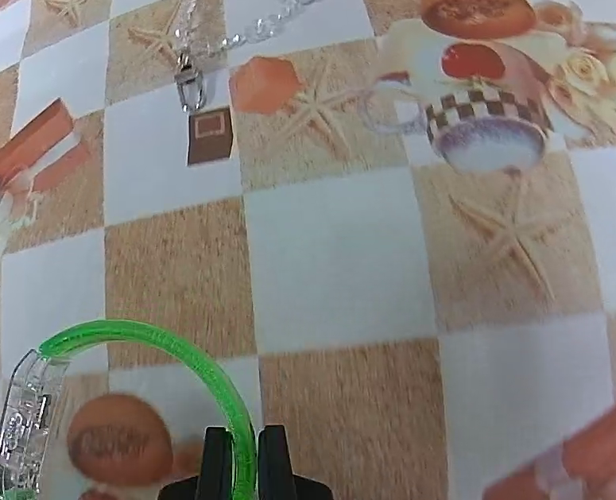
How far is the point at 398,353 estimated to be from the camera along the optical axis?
169 millimetres

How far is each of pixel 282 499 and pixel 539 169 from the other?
0.511 ft

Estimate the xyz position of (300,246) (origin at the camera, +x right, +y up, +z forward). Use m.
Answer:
(-0.003, 0.002, 0.186)

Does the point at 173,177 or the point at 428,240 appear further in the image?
the point at 173,177

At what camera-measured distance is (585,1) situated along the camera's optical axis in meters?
0.188

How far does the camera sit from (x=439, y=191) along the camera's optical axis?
0.592ft

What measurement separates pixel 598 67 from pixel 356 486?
202 millimetres

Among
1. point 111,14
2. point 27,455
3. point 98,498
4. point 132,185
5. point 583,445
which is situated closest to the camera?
point 27,455

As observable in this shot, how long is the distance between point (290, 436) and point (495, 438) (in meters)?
0.075

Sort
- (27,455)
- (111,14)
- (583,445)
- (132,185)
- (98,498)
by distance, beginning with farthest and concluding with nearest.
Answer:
(111,14) → (132,185) → (98,498) → (583,445) → (27,455)

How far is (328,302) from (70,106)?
169 millimetres

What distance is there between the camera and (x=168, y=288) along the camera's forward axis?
0.632 feet

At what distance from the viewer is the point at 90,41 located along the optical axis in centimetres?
23.8

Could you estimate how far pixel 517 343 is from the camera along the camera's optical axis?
0.162 m

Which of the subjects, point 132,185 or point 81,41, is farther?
point 81,41

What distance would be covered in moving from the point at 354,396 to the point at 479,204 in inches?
3.33

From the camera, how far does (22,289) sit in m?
0.209

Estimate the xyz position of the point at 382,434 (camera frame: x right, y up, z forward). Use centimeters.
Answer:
(2.8, -6.4, 16.3)

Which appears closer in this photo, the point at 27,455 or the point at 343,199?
the point at 27,455

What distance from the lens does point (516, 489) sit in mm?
149

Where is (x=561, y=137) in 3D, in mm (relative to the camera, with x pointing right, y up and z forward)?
(103, 48, 176)

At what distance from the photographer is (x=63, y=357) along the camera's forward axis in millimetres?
133

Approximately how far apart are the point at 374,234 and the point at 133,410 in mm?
119
